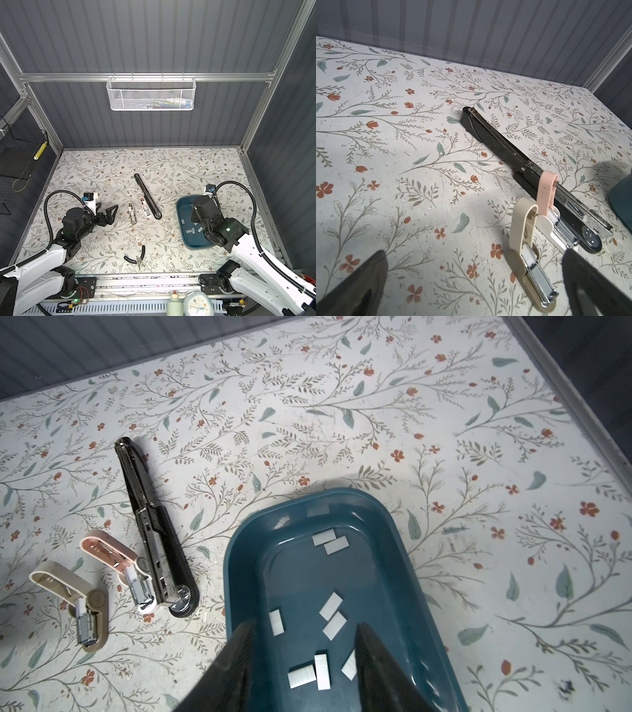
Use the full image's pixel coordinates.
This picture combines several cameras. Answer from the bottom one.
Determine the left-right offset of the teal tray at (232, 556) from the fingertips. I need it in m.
0.068 to the left
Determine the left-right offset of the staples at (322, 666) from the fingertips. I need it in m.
0.020 to the right
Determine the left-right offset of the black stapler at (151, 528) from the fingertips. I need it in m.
0.195 to the left
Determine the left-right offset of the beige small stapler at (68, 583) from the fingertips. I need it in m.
0.273 to the left
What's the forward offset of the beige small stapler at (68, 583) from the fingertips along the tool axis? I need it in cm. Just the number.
13.5
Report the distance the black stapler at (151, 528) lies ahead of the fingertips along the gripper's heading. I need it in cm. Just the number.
18.6
